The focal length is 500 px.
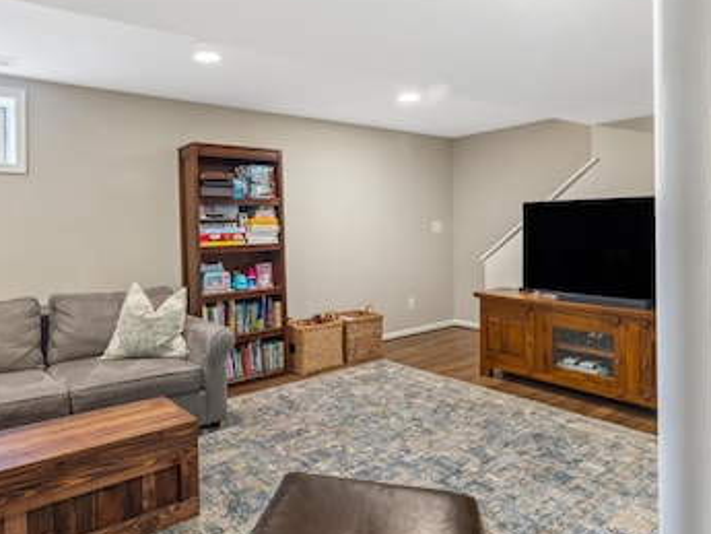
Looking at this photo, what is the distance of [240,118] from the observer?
4253mm

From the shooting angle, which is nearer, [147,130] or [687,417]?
[687,417]

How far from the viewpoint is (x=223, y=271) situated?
4010mm

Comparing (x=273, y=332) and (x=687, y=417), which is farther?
(x=273, y=332)

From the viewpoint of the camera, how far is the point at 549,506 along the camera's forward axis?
2415mm

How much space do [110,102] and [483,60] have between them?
2.66 meters

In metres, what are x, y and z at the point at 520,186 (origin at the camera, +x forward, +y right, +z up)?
(5.41, 1.72, 0.88)

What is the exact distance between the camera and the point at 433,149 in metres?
5.93

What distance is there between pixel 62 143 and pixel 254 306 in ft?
6.24

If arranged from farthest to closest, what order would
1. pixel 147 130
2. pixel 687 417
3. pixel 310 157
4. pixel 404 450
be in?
1. pixel 310 157
2. pixel 147 130
3. pixel 404 450
4. pixel 687 417

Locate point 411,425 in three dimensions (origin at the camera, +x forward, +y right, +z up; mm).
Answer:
(3258, 328, -971)

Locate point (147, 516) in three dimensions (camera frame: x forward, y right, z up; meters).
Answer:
(2.10, -0.87, -1.01)

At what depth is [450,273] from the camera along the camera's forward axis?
247 inches

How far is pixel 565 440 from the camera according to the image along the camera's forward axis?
3.10m

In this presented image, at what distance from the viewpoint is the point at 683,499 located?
1245 millimetres

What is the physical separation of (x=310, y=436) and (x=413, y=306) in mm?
2995

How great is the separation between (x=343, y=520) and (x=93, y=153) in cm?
317

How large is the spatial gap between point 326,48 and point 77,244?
235 centimetres

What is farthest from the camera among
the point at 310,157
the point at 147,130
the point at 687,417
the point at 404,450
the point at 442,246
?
the point at 442,246

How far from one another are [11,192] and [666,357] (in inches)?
145

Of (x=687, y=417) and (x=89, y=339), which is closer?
(x=687, y=417)

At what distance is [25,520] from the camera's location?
1805 millimetres

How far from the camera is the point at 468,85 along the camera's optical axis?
3.16 meters
